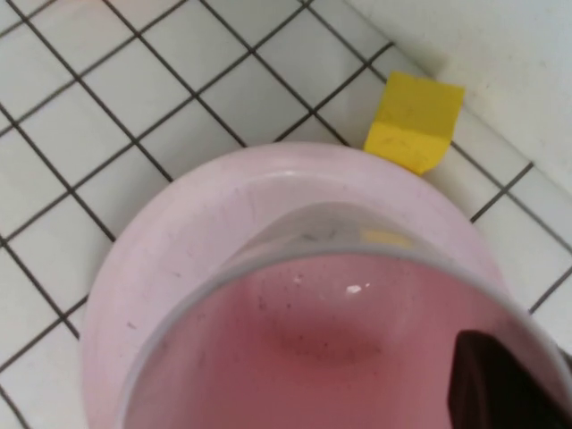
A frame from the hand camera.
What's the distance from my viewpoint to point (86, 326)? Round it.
29 centimetres

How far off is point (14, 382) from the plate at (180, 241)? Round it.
11 centimetres

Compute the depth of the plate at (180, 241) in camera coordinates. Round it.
30 centimetres

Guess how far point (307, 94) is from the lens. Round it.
34 centimetres

